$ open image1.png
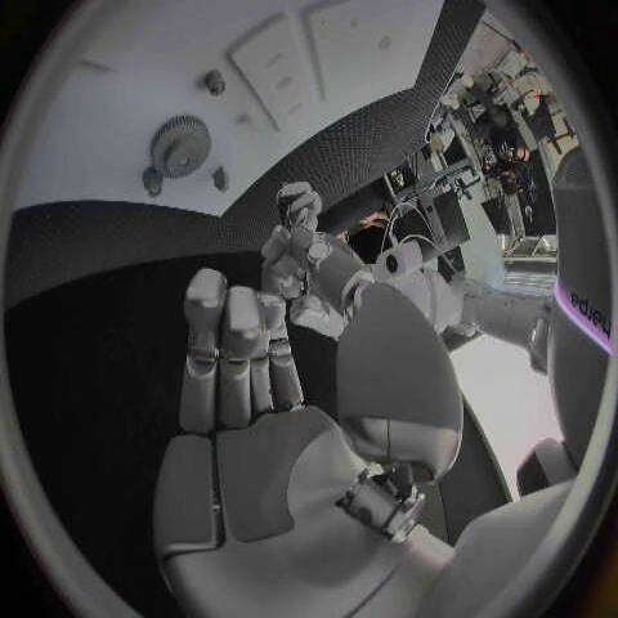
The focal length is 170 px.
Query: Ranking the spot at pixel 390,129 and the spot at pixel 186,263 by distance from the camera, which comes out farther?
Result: the spot at pixel 186,263
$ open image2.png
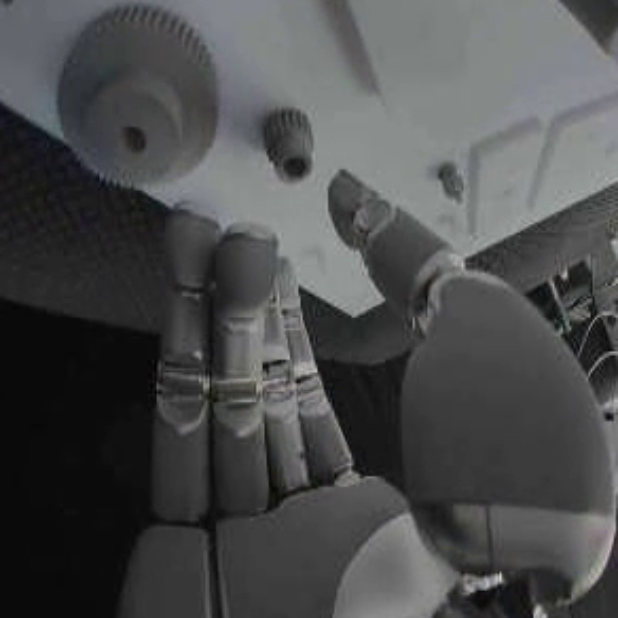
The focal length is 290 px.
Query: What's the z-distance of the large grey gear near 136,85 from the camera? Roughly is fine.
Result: 0.07 m
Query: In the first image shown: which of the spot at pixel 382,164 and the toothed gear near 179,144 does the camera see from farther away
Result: the spot at pixel 382,164
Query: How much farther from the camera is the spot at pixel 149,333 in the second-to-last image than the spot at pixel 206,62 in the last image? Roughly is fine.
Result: 0.39 m
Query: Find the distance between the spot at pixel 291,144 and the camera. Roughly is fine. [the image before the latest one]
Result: 0.22 m
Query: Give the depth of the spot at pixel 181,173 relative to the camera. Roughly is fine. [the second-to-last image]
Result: 0.13 m
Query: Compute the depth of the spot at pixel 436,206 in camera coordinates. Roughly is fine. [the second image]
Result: 0.20 m
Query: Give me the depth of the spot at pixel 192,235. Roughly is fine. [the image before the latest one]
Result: 0.28 m
